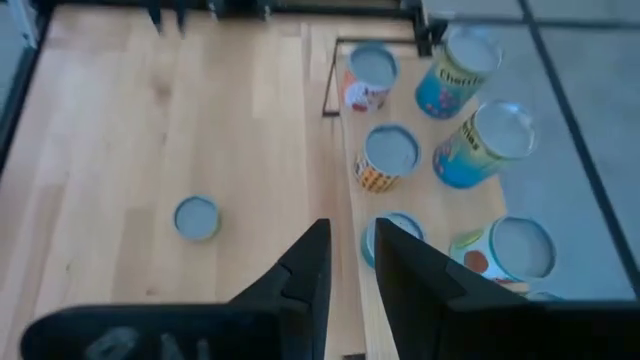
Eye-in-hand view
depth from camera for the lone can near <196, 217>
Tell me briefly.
47.8 cm.

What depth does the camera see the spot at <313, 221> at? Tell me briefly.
Close to 52.1 cm.

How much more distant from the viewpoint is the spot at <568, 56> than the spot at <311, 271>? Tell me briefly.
183.9 cm, approximately.

